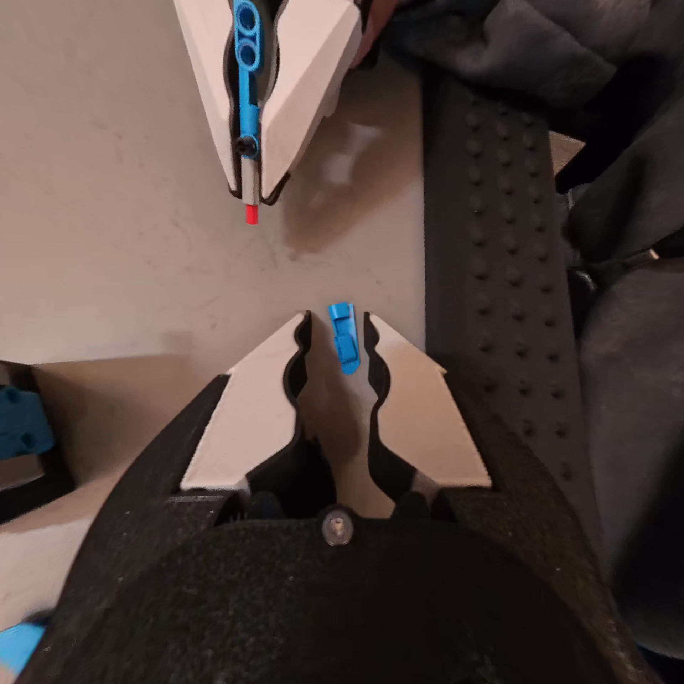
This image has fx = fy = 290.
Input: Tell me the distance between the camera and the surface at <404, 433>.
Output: 7.4cm
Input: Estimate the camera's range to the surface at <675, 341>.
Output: 17.5cm
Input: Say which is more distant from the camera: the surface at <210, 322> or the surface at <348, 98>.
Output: the surface at <348, 98>
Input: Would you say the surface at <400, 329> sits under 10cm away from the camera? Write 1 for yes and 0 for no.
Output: 0
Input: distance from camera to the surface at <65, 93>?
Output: 14.7cm
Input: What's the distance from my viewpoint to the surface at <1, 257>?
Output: 12.6cm
